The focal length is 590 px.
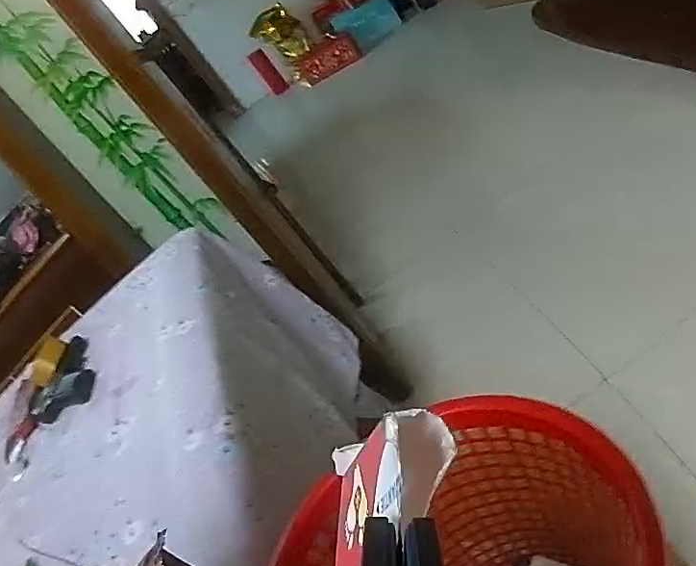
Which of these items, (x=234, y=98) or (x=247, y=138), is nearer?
(x=247, y=138)

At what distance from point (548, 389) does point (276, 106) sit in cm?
334.6

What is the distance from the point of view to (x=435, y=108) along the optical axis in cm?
261.6

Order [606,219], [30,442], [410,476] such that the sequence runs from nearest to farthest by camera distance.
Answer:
1. [410,476]
2. [30,442]
3. [606,219]

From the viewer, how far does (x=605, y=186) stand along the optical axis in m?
1.61

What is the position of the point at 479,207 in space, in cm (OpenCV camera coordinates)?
(41.8, -25.0, 187.1)

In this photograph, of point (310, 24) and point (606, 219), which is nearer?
point (606, 219)

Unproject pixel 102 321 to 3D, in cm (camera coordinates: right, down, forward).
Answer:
(-36.3, 4.6, 82.1)

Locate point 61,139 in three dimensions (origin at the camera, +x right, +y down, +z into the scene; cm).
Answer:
(-57.4, -30.6, 106.9)

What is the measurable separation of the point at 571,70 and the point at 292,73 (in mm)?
2470

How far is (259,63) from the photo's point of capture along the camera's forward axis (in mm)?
4229

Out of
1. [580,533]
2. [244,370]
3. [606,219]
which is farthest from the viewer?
[606,219]

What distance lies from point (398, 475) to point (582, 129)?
2002mm

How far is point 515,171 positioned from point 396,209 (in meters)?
0.46

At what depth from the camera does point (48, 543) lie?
512 mm

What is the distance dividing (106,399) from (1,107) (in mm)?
668

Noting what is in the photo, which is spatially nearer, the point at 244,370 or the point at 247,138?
the point at 244,370

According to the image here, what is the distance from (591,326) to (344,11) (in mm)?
3371

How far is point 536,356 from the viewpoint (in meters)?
1.32

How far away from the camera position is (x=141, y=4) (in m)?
3.92

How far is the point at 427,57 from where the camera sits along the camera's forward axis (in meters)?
3.18

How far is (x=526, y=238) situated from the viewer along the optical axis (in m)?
1.64

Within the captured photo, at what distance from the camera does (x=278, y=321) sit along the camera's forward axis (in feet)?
2.79
